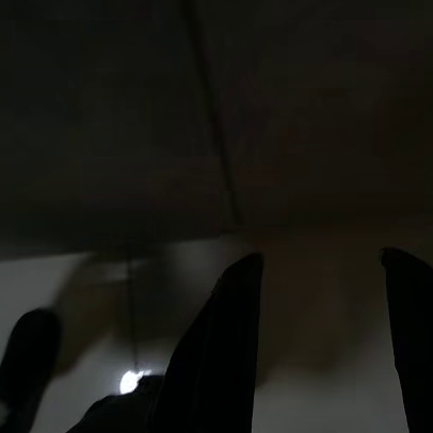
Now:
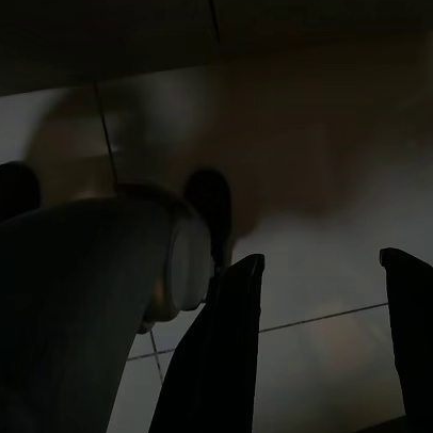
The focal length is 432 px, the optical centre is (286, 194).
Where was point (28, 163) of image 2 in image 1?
[54, 310]
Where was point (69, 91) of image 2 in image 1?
[103, 246]
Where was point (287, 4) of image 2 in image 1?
[302, 208]
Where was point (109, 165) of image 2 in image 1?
[128, 316]
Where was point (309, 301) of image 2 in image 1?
out of view
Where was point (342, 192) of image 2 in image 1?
[347, 352]
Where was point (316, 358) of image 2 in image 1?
out of view
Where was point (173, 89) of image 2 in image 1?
[195, 248]
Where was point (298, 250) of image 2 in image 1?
[301, 409]
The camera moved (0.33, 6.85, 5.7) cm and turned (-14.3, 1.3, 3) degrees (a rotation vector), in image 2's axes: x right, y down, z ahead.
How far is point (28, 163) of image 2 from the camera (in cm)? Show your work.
Same point in image 1: (54, 310)
Lens distortion: small
Corrected for the turn = (54, 310) rotated by (14.3, -1.3, -3) degrees = (54, 212)
Shift in y = 212 − 163 = 49 px
Pixels from centre = 212 − 194 = 18 px
Depth = (focal length × move down − pixels from centre × move ahead) / shift = (432 × 6.85 − 18 × 5.7) / 49 = (2959.2 − 102.6) / 49 = 2856.6 / 49 = 58.3 cm
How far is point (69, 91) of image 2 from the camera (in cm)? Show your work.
Same point in image 1: (103, 246)
Lens distortion: small
Corrected for the turn = (103, 246) rotated by (14.3, -1.3, -3) degrees = (92, 148)
Shift in y = 148 − 91 = 57 px
Pixels from centre = 148 − 194 = -46 px
Depth = (focal length × move down − pixels from centre × move ahead) / shift = (432 × 6.85 − (-46) × 5.7) / 57 = (2959.2 − (-262.2)) / 57 = 3221.4 / 57 = 56.5 cm
